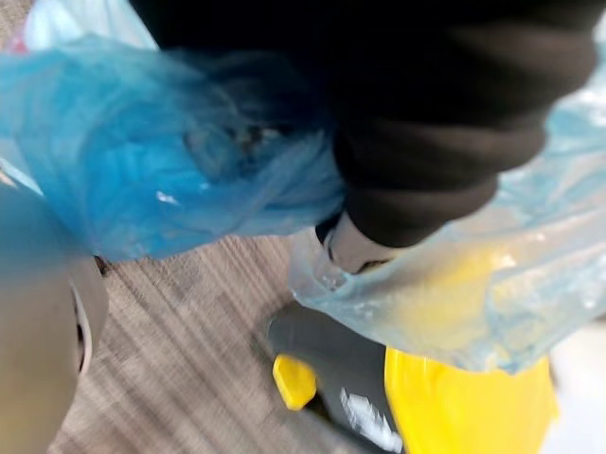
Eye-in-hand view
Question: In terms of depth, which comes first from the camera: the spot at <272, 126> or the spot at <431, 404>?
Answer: The spot at <272, 126>

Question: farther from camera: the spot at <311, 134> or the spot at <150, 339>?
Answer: The spot at <150, 339>

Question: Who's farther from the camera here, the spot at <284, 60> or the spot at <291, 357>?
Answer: The spot at <291, 357>

